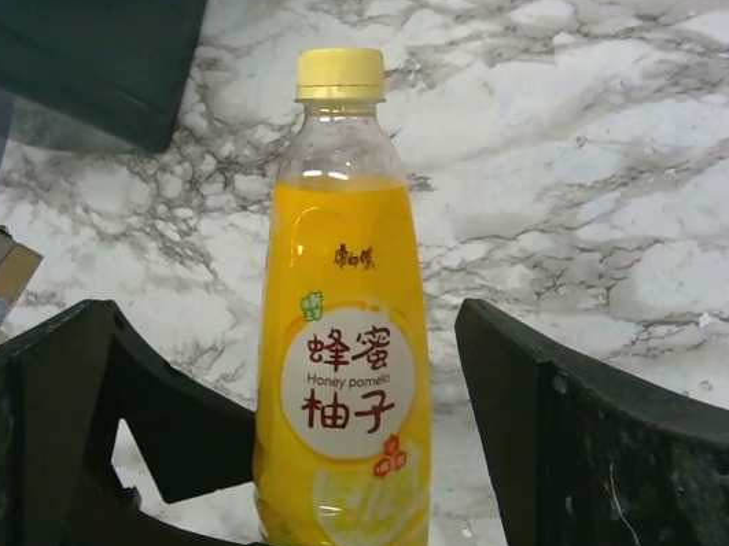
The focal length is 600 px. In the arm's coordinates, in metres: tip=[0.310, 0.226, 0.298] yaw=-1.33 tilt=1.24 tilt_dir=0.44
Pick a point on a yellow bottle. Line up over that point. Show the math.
Yellow bottle: pixel (343, 388)
Spot straight below the gripper: (343, 330)
Error right in the image ≈ -0.004 m
Error up in the image ≈ -0.016 m
Image right, in the arm's axes = (cos(yaw), sin(yaw)) = (cos(-1.33), sin(-1.33)) = (0.238, -0.971)
Image up, in the arm's axes = (-sin(yaw), cos(yaw)) = (0.971, 0.238)
Move = error right × image right + error up × image up = -0.004 × (0.238, -0.971) + (-0.016) × (0.971, 0.238) = (-0.016, 0.000) m
New position = tip + move = (0.310, 0.226) + (-0.016, 0.000) = (0.294, 0.226) m
Length of the move = √((-0.016)² + 0.000²) = 0.016 m
Already lined up (within 0.02 m)? 0.016 < 0.02, so yes
